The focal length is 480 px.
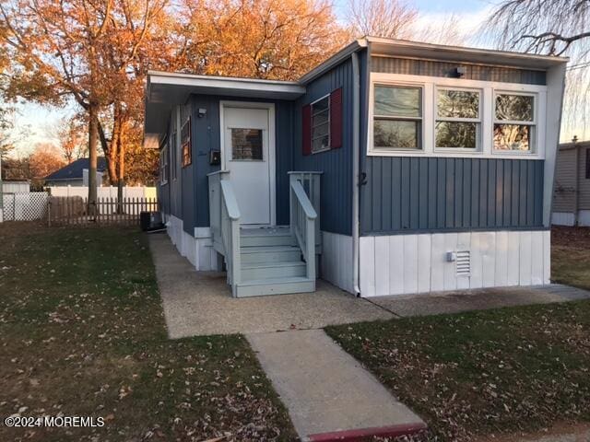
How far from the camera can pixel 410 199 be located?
6.64 metres

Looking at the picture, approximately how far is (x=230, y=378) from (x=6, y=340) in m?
2.37

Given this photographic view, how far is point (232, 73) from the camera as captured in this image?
19.5m

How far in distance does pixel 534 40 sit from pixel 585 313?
34.6ft

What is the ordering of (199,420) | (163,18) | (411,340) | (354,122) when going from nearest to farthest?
(199,420)
(411,340)
(354,122)
(163,18)

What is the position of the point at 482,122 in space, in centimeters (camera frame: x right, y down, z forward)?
(270, -142, 688)

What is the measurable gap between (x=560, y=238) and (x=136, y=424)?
1343 cm

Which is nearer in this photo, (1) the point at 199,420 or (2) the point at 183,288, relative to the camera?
(1) the point at 199,420

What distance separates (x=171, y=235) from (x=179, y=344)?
29.8 feet

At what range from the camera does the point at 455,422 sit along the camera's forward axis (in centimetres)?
319

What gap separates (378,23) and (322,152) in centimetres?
1702

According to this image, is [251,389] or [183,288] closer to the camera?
[251,389]

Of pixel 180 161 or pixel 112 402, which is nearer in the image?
pixel 112 402

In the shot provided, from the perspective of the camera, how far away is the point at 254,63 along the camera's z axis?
19750 mm

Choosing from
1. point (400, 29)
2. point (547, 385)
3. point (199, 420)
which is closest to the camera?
point (199, 420)

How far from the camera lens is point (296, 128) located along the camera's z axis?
8664 millimetres

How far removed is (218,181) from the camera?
24.3 feet

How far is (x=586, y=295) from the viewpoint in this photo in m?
6.52

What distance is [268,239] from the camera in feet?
24.2

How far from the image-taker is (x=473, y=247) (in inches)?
274

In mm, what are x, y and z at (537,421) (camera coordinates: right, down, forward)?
(1635, 1350, 3221)

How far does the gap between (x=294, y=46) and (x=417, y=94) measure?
14.8 m

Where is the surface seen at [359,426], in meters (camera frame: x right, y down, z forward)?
(0.41, 1.32, 3.07)
